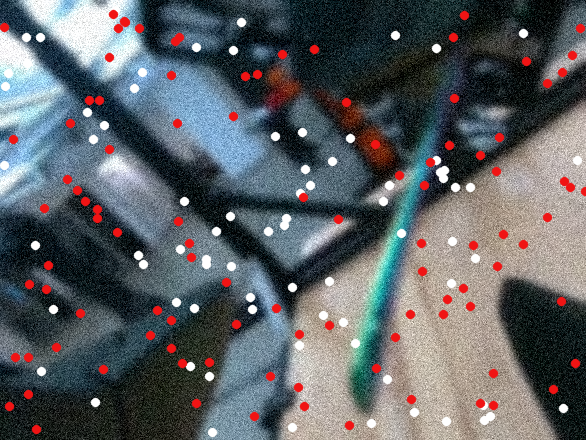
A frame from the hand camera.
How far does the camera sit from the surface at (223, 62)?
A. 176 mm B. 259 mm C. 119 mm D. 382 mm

A.

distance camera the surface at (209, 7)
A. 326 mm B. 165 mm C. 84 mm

B.

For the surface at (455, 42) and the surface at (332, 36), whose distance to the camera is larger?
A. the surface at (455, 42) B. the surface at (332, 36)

B.

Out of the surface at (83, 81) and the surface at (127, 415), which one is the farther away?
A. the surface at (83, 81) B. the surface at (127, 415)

A.

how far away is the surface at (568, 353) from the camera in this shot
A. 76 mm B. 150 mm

A.

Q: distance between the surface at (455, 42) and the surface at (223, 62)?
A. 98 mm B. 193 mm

A.

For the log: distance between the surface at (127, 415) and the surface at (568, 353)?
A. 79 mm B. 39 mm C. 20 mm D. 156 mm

A.

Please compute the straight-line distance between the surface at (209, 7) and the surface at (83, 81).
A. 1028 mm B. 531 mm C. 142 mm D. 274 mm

B.

